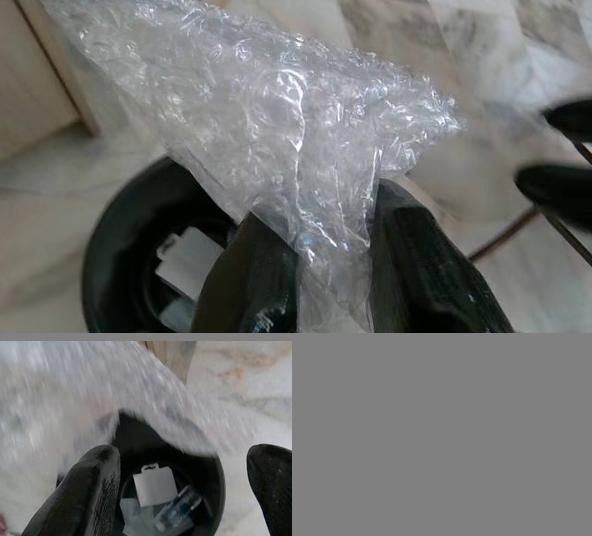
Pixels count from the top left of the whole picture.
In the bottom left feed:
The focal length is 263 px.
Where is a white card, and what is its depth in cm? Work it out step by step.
Position in the image: (150, 483)
Edges: (149, 464), (160, 504)
Span in pixels = √((160 − 149)² + (504 − 464)²) = 41 px
Physical span ≈ 10.4 cm
Depth = focal length × physical span ÷ span in pixels = 263 × 10.4 ÷ 41 = 66.7 cm
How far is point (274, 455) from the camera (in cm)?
8.3
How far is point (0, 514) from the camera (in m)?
0.82
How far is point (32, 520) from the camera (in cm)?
6.2
